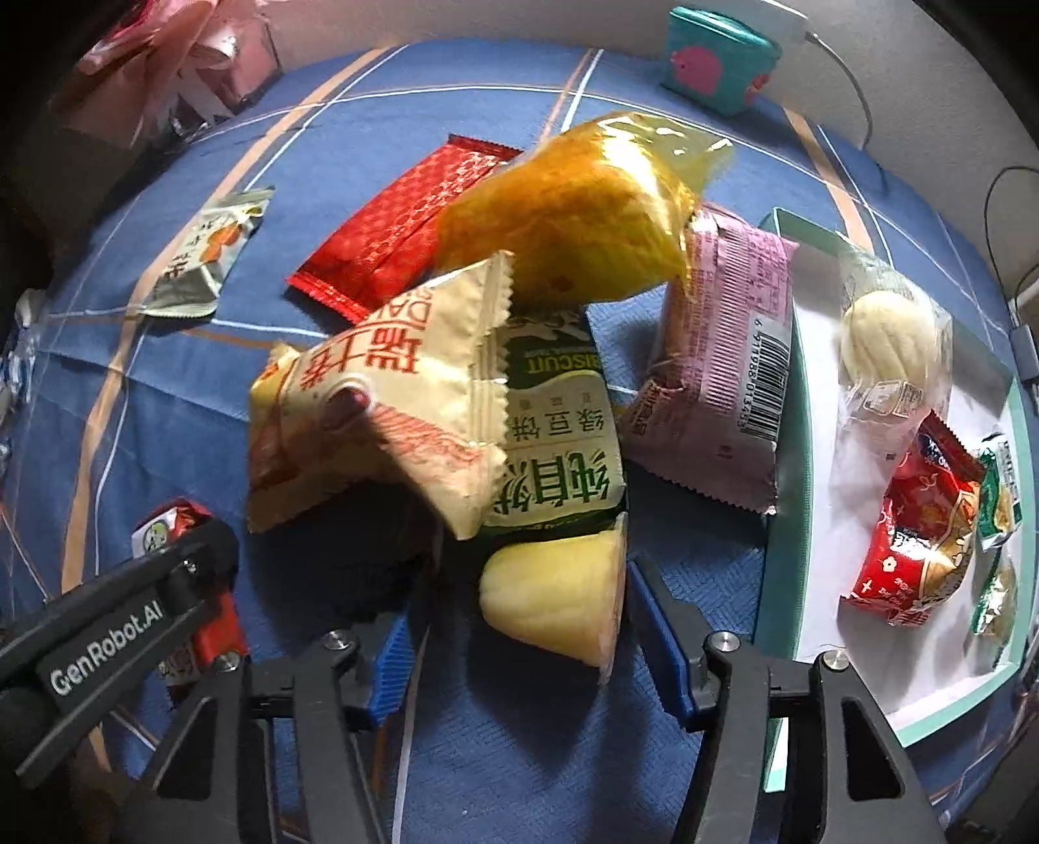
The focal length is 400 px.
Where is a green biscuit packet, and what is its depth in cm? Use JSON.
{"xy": [550, 446], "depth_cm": 10.4}
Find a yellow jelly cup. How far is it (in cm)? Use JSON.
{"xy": [560, 604], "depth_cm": 9.1}
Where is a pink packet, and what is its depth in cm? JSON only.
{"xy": [720, 371], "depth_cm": 10.1}
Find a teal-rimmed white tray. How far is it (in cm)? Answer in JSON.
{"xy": [789, 415], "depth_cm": 11.6}
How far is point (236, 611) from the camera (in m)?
0.111
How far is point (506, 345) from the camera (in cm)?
10.9
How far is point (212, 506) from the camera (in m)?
0.121
